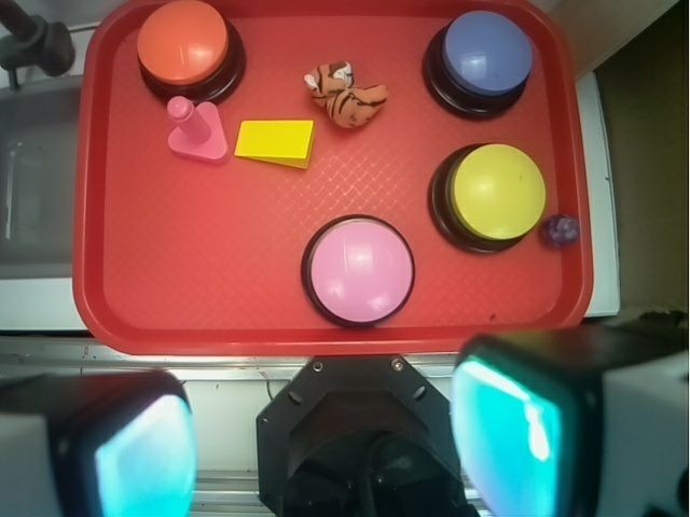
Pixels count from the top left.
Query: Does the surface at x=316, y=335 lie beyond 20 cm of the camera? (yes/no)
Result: Yes
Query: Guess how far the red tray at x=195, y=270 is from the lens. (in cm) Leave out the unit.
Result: 28.4
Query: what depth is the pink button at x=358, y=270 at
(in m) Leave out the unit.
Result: 0.250
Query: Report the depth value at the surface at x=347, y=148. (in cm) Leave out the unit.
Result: 28.8
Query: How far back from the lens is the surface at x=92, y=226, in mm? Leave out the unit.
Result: 273
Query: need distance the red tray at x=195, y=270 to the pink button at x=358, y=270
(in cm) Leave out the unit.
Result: 13.2
